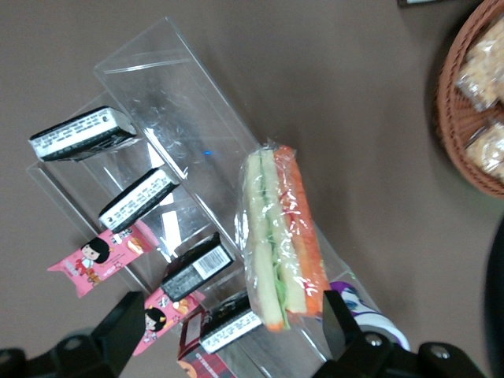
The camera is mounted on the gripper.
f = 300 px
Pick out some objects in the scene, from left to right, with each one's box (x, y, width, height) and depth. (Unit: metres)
black and white package: [28, 106, 108, 55], 0.265 m
pink snack packet: [47, 225, 106, 73], 0.358 m
black and white package: [98, 165, 81, 68], 0.278 m
pink snack packet: [133, 287, 71, 69], 0.379 m
black and white package: [161, 232, 73, 70], 0.294 m
black and white package: [200, 290, 61, 64], 0.310 m
wrapped sandwich: [239, 146, 90, 185], 0.200 m
brown wicker basket: [436, 0, 68, 198], 0.432 m
wrapped sandwich: [457, 16, 47, 96], 0.401 m

